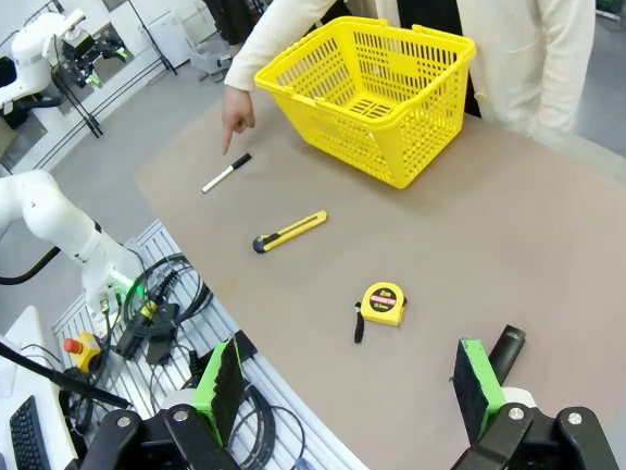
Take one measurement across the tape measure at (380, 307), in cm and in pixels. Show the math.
Actual size ≈ 7.3 cm
Opposite edges: (358, 317), (405, 296)
Size in the image = √((405 − 358)² + (317 − 296)²) = 51 px
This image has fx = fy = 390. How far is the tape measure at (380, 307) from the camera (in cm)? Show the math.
Depth = focal length × actual size ÷ size in the image = 390 × 7.3 ÷ 51 = 55.8 cm
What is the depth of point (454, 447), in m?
0.418
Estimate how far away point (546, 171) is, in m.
0.618
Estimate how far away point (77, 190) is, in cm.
305.9
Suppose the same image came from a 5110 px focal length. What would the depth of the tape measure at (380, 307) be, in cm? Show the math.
Depth = focal length × actual size ÷ size in the image = 5110 × 7.3 ÷ 51 = 731.4 cm
